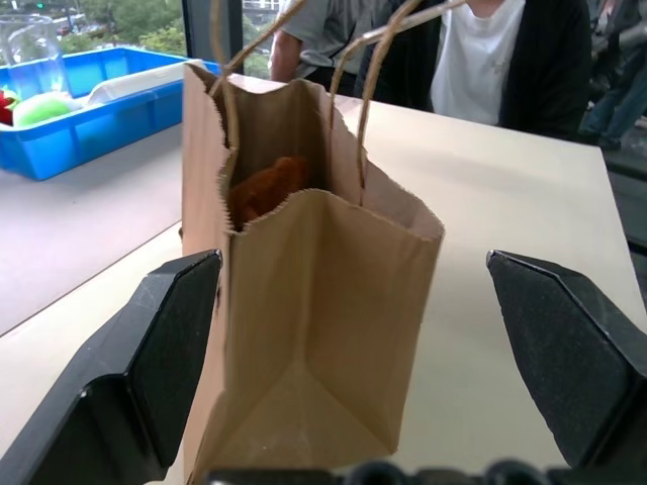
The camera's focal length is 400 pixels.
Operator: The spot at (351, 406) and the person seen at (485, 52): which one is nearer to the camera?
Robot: The spot at (351, 406), by the look of it.
